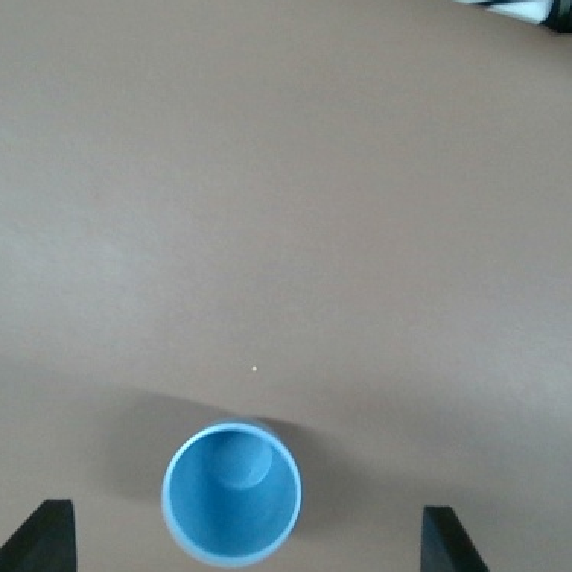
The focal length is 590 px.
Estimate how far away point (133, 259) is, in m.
0.440
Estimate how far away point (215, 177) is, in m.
0.445
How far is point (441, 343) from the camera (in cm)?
45.1
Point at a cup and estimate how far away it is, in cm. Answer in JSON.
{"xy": [231, 483], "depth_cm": 44.0}
